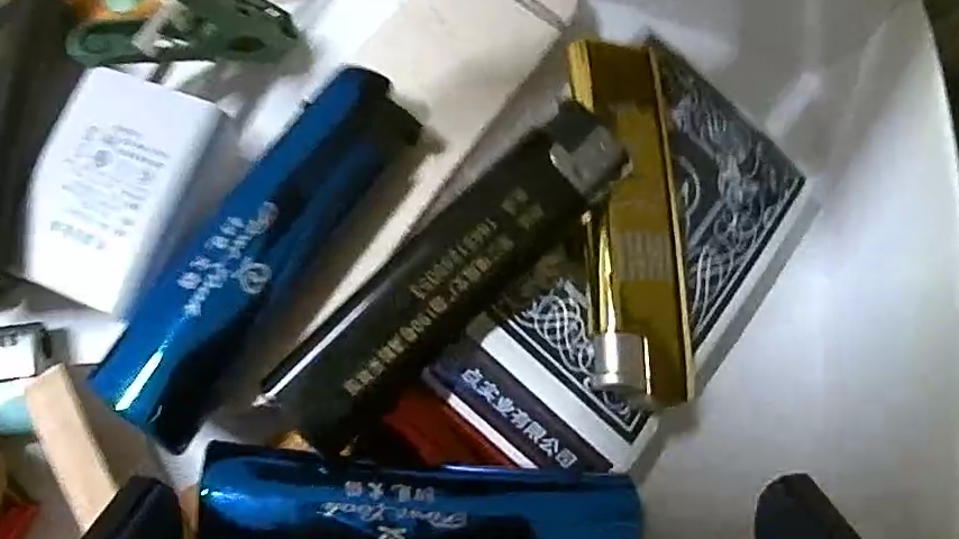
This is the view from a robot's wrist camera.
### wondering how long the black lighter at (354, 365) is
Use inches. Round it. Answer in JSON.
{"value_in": 3}

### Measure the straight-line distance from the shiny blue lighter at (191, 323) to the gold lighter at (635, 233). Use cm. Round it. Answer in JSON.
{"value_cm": 8}

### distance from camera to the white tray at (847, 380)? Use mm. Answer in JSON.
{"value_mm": 152}

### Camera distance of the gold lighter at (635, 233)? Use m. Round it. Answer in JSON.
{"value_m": 0.13}

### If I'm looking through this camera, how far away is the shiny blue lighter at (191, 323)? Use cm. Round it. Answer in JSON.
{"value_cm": 11}

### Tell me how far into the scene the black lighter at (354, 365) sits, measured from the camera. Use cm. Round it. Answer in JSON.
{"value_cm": 12}

